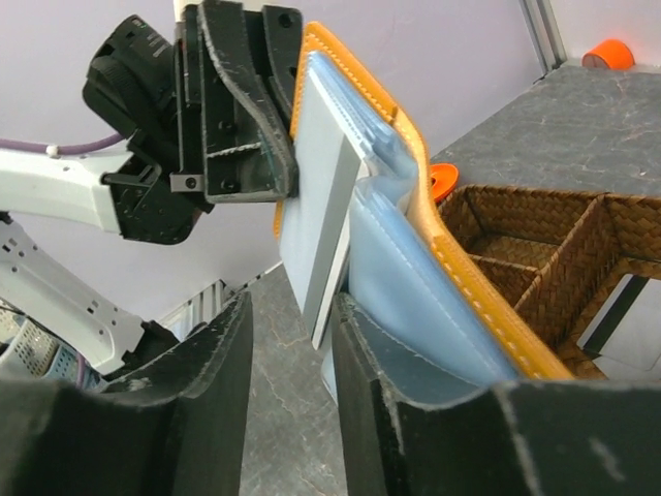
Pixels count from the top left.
[request] What distance separates pixel 466,235 from pixel 197,345?
A: 48.0 centimetres
B: 81.5 centimetres
[reply] A: 48.0 centimetres
[request] For this photo, is pixel 238,234 or pixel 653,343 closer to the camera?
A: pixel 653,343
B: pixel 238,234
[reply] A: pixel 653,343
[request] From where this photo was taken, how far away is pixel 197,345?
A: 16.5 centimetres
B: 3.2 centimetres
C: 5.5 centimetres
D: 9.5 centimetres
[reply] D: 9.5 centimetres
[request] What's the range from the camera to pixel 192,453?
A: 12.4 centimetres
B: 6.1 centimetres
[reply] B: 6.1 centimetres
[request] What's the distance between pixel 192,453 and pixel 653,343?
A: 10.6 centimetres
B: 78.1 centimetres
C: 40.1 centimetres
D: 20.6 centimetres
[reply] C: 40.1 centimetres
[request] quick check: pixel 574,347 or pixel 4,52 closer to cam?
A: pixel 4,52
B: pixel 574,347
[reply] B: pixel 574,347
